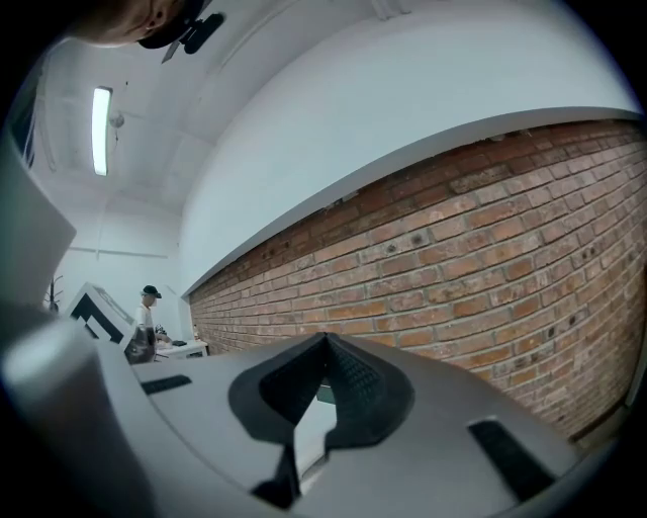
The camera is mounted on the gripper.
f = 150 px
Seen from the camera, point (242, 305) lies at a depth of 96 cm.
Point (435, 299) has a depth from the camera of 39 cm.
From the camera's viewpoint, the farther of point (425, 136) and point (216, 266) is point (216, 266).
